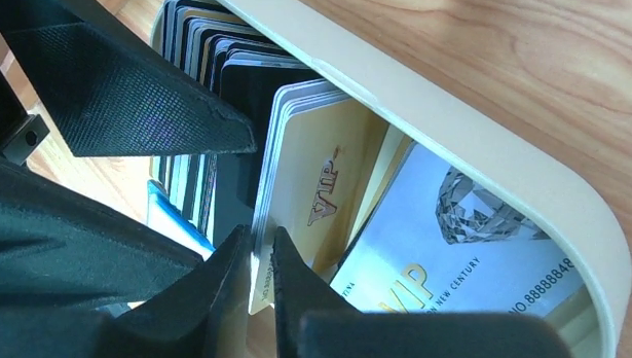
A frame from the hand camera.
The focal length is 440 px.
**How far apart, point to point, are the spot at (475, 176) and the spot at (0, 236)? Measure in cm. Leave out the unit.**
11.2

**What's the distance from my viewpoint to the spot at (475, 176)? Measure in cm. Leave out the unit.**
10.9

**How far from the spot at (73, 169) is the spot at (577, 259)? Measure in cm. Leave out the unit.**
42.2

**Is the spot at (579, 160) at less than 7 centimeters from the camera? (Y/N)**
N

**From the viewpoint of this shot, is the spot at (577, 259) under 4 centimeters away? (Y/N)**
N

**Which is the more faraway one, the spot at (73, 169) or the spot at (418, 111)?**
spot at (73, 169)

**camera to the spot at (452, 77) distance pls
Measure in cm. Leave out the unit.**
15.0

